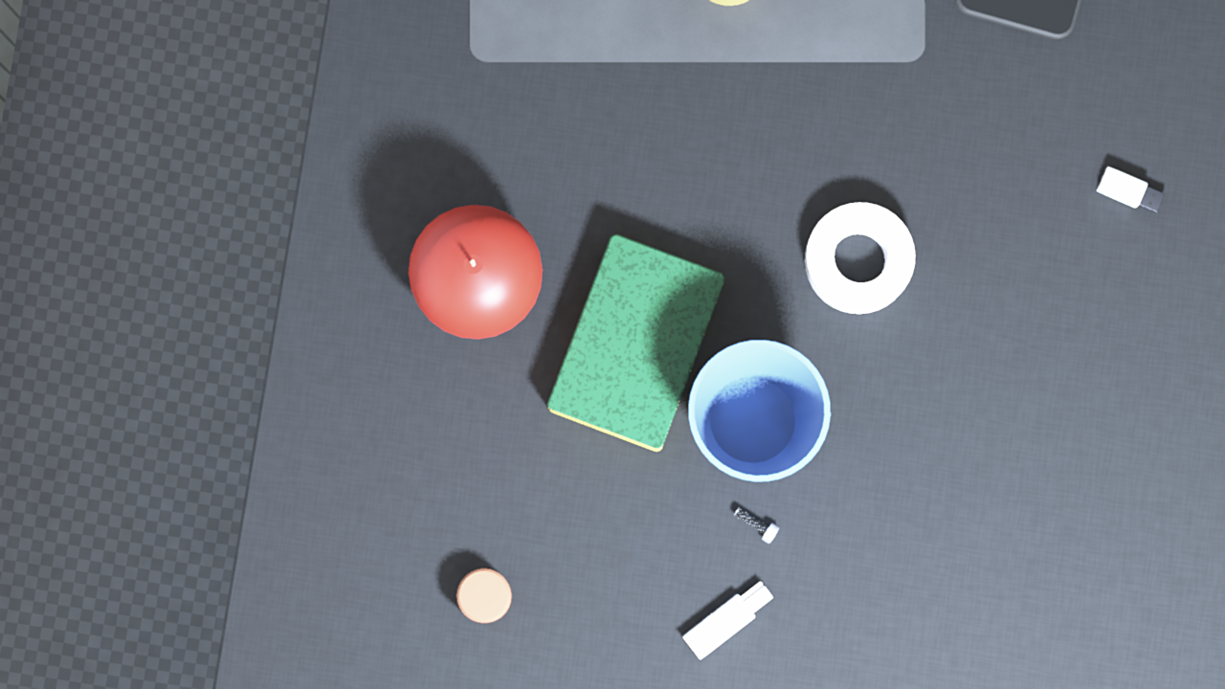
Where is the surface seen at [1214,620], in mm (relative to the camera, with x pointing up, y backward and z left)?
(-162, -1814, -353)

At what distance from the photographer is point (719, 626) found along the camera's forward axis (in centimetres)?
180.0

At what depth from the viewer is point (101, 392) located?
248.1 centimetres

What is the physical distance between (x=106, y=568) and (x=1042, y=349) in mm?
933

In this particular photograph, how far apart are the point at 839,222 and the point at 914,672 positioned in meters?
0.267

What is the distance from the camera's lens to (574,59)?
1.844 metres

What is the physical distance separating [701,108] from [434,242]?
0.190 m

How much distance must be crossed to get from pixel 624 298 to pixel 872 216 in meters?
0.154

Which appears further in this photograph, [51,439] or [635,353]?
[51,439]

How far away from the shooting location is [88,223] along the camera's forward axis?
249.4 cm

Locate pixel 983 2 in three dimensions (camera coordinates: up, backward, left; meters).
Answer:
(0.203, -1.841, -0.221)

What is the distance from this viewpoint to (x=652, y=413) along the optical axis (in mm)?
1799

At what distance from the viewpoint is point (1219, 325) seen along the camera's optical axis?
1.831 metres

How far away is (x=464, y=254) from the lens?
1.761 m

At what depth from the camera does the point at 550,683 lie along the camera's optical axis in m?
1.808
